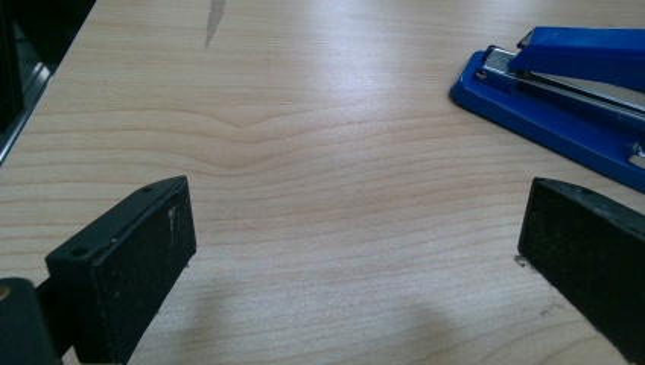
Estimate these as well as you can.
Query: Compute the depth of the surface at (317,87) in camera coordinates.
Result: 17.5 centimeters
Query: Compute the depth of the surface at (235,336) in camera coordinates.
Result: 10.0 centimeters
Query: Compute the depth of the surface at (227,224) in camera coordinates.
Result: 12.2 centimeters
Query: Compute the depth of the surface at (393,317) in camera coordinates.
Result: 10.8 centimeters
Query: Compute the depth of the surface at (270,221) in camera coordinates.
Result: 12.5 centimeters
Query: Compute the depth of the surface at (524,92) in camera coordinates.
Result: 17.6 centimeters
